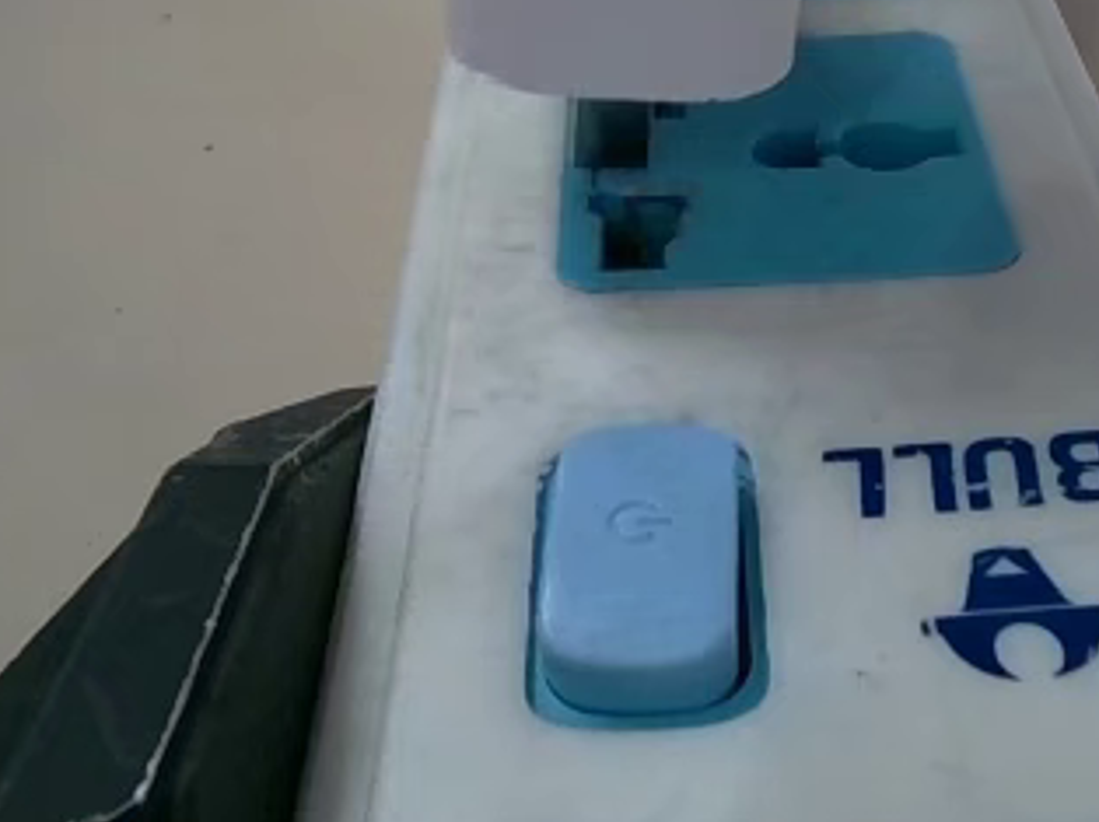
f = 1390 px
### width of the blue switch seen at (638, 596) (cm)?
1.0 cm.

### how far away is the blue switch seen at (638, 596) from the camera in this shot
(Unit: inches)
2.8 in.

